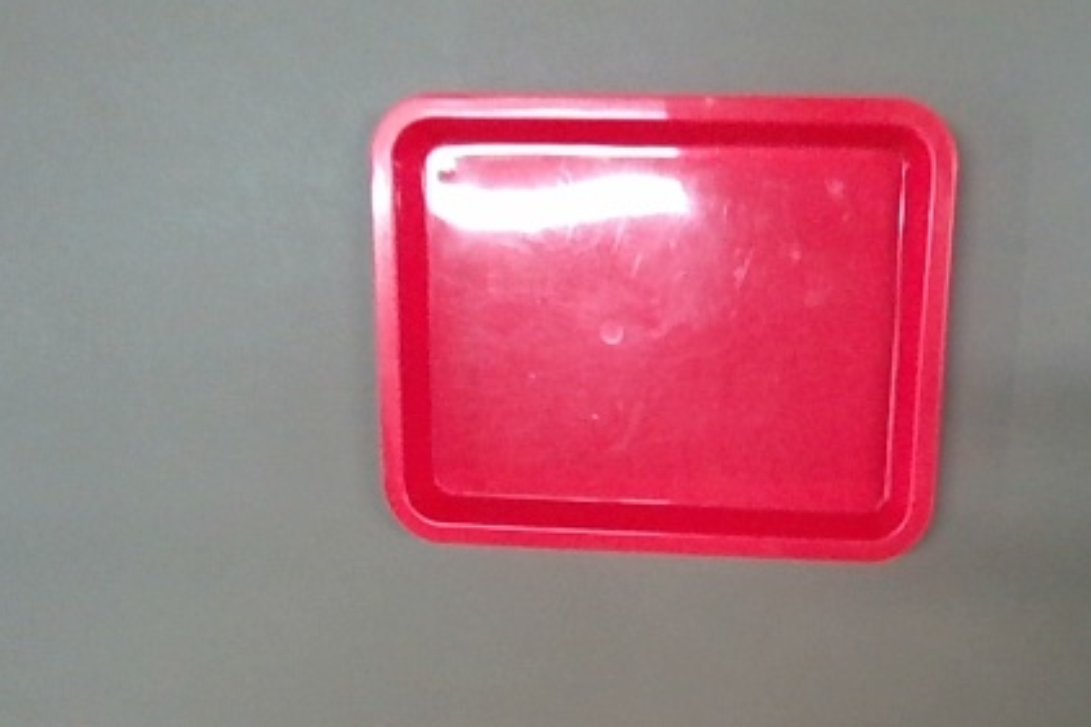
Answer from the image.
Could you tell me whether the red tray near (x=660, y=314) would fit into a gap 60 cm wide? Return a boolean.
true
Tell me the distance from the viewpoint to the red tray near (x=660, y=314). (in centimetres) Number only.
60.7
